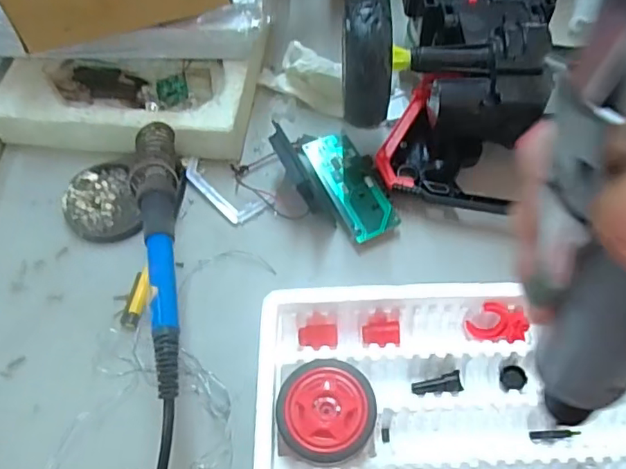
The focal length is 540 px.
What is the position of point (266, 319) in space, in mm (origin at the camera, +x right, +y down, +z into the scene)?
(-29, 55, 353)

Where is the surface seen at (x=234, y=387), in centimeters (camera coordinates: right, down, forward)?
(-5.3, 10.3, 37.0)

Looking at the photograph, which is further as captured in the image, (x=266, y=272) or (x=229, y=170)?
(x=229, y=170)

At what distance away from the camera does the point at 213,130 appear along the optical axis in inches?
17.14

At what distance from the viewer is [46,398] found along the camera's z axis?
1.236 ft

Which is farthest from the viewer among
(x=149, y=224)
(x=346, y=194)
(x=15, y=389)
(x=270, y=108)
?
(x=270, y=108)

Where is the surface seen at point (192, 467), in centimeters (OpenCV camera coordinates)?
(-7.5, 14.5, 34.4)

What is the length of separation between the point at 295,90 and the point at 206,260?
0.610ft

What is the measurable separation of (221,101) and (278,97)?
0.070 metres

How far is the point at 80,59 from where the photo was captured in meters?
0.499

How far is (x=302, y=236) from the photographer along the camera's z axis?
0.434m

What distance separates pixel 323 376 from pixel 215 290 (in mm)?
122

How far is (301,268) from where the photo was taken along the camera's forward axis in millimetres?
419

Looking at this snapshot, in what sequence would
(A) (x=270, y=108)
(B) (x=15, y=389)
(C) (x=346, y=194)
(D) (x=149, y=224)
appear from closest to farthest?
(D) (x=149, y=224) < (B) (x=15, y=389) < (C) (x=346, y=194) < (A) (x=270, y=108)

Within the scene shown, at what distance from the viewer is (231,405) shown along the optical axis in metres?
0.365

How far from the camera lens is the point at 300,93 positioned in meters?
0.503

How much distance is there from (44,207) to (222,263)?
15.3 cm

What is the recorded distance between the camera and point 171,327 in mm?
271

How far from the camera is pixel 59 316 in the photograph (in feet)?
1.308

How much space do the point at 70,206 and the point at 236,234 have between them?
0.129 meters

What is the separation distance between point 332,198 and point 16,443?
0.272 m

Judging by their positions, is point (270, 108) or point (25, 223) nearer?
point (25, 223)

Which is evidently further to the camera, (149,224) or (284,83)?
(284,83)
